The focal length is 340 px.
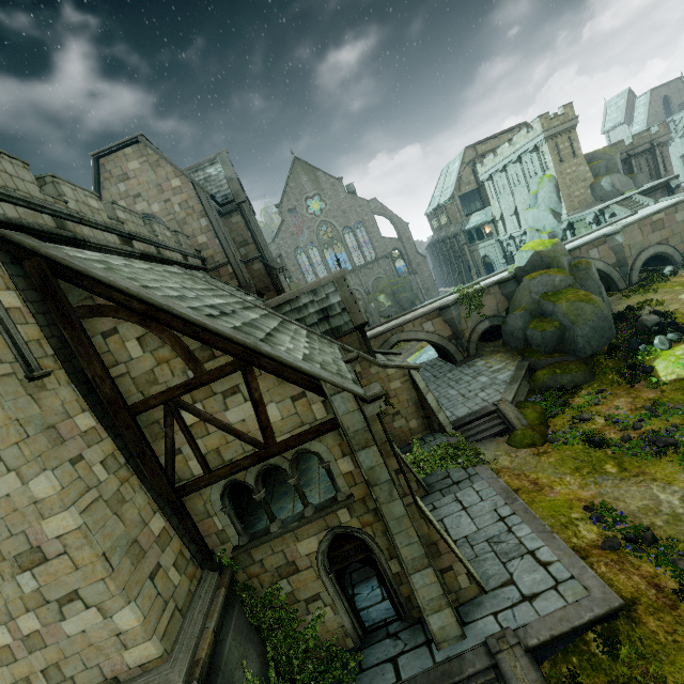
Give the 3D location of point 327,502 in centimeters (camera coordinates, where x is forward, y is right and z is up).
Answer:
(923, -39, -434)

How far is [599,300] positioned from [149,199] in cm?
2798

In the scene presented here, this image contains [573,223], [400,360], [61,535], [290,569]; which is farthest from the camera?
[573,223]

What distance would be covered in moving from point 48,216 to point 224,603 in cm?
1081

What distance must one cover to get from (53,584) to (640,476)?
57.5 ft

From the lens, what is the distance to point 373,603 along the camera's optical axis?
10891mm

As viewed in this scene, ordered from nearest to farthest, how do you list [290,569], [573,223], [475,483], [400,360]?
[290,569] → [475,483] → [400,360] → [573,223]

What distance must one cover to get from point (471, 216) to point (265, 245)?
39.8 m

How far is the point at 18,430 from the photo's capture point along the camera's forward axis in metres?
6.09

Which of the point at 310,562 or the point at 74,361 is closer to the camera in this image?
the point at 74,361

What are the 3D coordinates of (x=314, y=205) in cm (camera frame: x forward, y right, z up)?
(6775, -540, 2699)

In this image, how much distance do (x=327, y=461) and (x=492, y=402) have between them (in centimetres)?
1377

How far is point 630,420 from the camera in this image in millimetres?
15375

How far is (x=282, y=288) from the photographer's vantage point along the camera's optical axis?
986 inches

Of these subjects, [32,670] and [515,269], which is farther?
[515,269]

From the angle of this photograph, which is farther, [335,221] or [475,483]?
[335,221]

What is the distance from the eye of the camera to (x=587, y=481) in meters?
13.4

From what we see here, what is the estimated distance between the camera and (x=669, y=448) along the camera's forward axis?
13.2 meters

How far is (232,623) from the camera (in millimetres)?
8547

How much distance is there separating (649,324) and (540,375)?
20.1 ft

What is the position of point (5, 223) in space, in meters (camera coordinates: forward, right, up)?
(7.55, -7.42, 2.61)

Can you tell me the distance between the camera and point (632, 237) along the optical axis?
27172 millimetres

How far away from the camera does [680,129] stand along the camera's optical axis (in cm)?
5938
